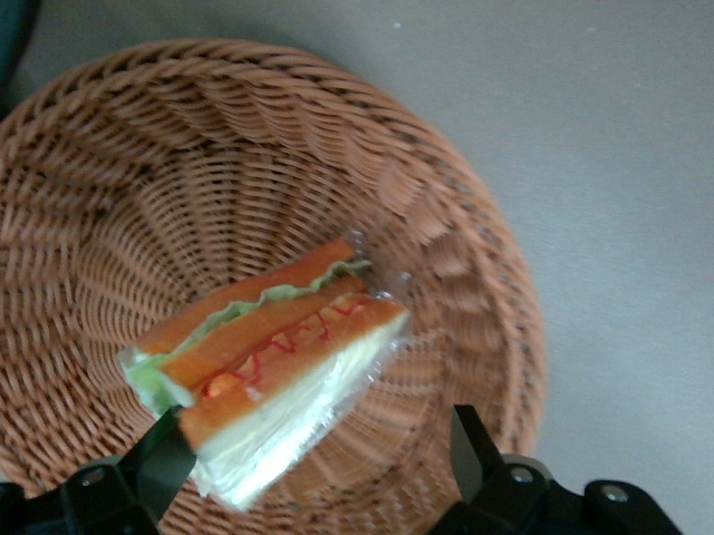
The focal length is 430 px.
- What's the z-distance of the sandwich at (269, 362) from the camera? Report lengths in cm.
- ~15.0 cm
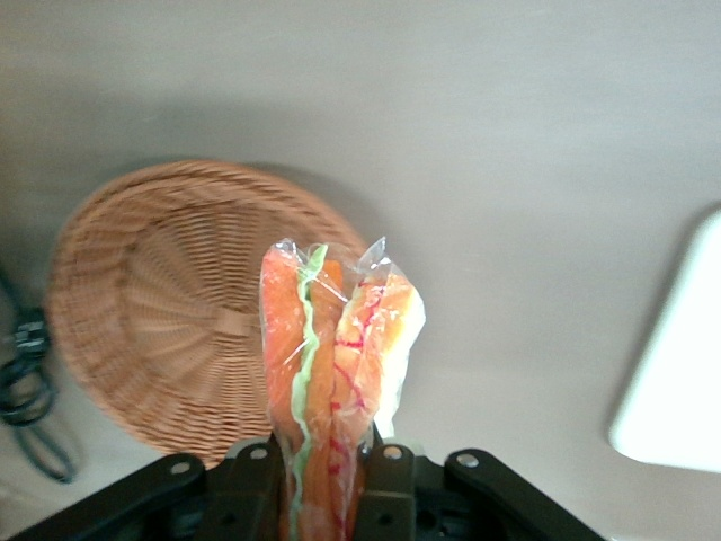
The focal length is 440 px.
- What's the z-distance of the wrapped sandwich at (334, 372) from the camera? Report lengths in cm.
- ~12.7 cm
